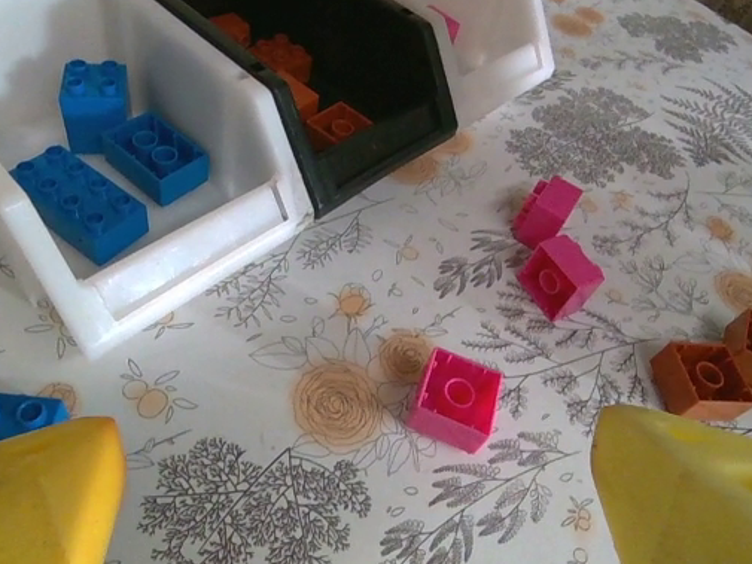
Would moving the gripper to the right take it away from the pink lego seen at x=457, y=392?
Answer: nope
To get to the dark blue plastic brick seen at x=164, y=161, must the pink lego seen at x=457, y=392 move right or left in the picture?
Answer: left
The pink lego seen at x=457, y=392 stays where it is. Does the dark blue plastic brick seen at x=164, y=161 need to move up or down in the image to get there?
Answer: down
